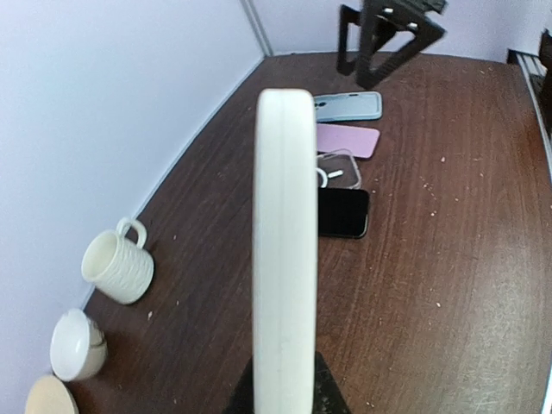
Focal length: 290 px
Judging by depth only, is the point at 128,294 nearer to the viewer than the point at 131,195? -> Yes.
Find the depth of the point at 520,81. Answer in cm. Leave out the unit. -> 43.1
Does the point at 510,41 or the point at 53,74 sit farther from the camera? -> point at 510,41
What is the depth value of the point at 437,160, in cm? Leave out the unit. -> 39.2
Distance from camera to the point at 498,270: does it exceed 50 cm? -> No.
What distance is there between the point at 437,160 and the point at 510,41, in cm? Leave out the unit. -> 45.9
